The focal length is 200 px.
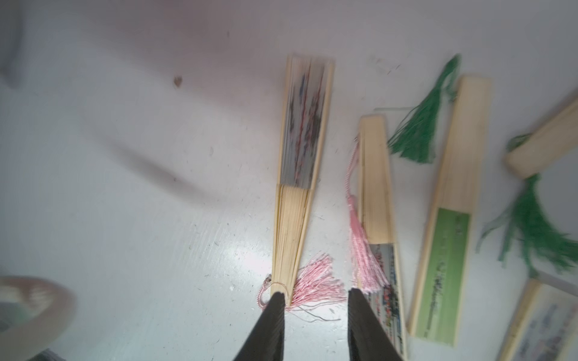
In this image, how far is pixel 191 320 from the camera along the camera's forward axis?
0.203 metres

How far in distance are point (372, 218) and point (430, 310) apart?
85 millimetres

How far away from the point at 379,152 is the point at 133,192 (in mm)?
248

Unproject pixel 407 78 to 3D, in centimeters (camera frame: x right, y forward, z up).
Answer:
(10.2, 18.0, 8.8)

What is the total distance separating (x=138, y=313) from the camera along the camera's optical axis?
0.692 feet

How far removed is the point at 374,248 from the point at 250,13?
0.788 ft

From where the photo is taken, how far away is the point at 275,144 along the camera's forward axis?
7.61 inches

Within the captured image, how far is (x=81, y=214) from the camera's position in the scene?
21.9cm

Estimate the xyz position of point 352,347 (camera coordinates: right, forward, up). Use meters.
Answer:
(0.024, 0.080, -0.060)

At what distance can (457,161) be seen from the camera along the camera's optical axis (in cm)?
17.1

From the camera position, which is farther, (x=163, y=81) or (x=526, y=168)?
(x=163, y=81)

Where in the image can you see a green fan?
[450,203]

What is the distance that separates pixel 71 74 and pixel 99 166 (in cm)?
10.1

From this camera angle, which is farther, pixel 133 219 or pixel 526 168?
pixel 133 219

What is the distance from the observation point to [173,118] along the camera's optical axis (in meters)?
0.206

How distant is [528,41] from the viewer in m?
0.170

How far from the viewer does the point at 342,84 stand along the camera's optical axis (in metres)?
0.188

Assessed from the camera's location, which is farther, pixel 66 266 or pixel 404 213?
pixel 66 266
